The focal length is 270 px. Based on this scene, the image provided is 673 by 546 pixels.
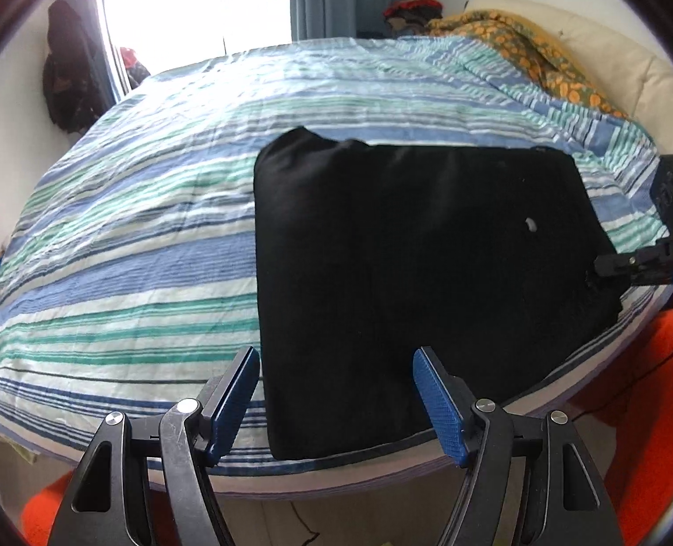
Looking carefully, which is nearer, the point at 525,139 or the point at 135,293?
the point at 135,293

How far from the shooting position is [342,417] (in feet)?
0.396

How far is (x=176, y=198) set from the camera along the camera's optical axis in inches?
9.93

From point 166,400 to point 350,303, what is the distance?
12.9 cm

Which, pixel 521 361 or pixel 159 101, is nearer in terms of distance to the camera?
pixel 521 361

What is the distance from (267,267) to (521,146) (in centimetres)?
48.8

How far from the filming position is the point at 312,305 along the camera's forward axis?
5.72 inches

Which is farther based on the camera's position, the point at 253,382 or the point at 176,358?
the point at 176,358

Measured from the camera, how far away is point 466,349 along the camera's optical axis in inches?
5.55

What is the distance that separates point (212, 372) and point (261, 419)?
0.137 ft

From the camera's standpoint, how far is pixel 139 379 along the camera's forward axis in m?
0.135

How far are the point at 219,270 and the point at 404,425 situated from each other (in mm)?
163

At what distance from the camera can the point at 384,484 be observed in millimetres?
121

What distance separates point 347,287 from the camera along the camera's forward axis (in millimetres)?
151

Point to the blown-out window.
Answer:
(196, 19)

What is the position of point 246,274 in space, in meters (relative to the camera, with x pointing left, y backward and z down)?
(0.065, -0.189, 0.001)

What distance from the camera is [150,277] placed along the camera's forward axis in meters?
0.188

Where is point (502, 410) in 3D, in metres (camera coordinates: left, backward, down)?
(-0.052, -0.066, 0.043)
